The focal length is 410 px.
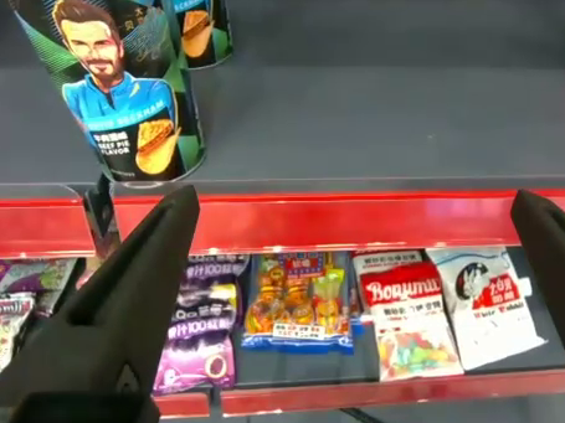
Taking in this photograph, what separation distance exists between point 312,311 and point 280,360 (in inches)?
3.25

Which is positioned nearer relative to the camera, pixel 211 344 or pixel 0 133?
pixel 0 133

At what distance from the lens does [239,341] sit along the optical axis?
0.60 meters

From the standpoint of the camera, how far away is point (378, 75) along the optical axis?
13.29 inches

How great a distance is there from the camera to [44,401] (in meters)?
0.07

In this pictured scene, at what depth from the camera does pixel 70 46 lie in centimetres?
19.8

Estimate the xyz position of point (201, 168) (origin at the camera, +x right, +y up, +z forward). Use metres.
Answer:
(-0.051, 0.027, 0.268)

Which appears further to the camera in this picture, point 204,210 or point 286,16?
point 286,16

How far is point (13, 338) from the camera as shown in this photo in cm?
61.8

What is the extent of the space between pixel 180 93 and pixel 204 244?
9.3 cm

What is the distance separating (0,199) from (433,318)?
0.54 meters

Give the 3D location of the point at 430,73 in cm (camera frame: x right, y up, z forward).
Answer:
(12.6, 11.8, 33.7)

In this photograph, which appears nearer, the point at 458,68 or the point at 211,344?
the point at 458,68

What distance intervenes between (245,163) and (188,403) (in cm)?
44.2

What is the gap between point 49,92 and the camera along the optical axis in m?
0.33

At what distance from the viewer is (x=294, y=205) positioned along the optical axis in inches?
9.90

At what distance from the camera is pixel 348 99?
314mm

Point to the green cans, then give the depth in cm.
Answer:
[124,77], 20.7 cm
